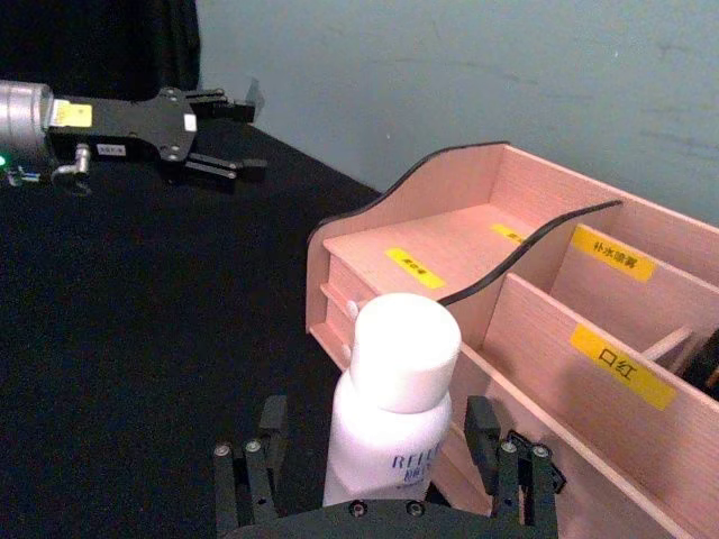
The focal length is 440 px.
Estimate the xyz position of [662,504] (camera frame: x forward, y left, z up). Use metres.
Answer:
(0.207, -0.144, -0.111)

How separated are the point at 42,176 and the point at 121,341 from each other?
139mm

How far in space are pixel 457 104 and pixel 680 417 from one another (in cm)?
37.8

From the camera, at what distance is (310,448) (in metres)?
0.267

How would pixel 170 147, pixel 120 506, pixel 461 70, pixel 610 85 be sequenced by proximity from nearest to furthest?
pixel 120 506
pixel 170 147
pixel 610 85
pixel 461 70

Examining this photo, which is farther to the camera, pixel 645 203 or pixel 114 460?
pixel 645 203

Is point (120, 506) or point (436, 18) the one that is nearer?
point (120, 506)

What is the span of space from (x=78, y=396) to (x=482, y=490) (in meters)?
0.253

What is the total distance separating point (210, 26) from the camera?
83.7 centimetres

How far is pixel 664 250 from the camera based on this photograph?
284mm

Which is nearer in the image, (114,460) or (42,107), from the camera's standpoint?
(114,460)

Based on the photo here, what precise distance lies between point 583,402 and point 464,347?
74mm

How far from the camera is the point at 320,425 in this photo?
11.12 inches

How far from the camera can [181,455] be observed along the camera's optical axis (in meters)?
0.254

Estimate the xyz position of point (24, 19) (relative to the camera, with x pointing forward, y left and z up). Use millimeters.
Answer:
(732, 553, 417)

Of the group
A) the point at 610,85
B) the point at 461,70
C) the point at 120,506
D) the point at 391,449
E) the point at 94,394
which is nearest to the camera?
the point at 391,449

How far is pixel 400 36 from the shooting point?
0.510 meters

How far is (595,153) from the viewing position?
385 mm

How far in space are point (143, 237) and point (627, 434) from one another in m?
0.434

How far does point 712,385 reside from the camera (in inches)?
7.66

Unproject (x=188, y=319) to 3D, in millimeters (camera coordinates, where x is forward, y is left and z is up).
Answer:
(352, 134, -40)

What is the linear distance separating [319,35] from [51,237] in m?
0.427

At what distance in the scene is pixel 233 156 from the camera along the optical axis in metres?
0.679
